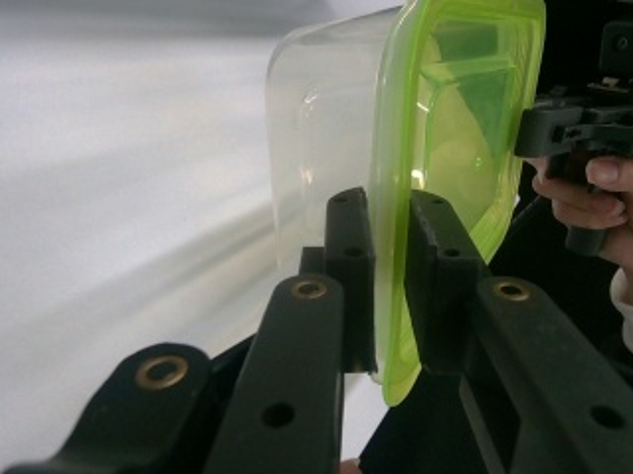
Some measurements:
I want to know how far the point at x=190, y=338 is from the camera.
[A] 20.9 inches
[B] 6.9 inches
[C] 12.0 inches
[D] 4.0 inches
[B]
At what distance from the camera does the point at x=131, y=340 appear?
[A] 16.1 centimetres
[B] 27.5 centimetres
[A]
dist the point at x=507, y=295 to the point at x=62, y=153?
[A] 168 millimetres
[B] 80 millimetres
[A]
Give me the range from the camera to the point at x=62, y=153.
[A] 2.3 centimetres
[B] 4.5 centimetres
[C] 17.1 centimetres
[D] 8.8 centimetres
[C]
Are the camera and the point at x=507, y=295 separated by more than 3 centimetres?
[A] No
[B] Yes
[B]
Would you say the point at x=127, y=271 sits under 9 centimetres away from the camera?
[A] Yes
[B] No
[B]
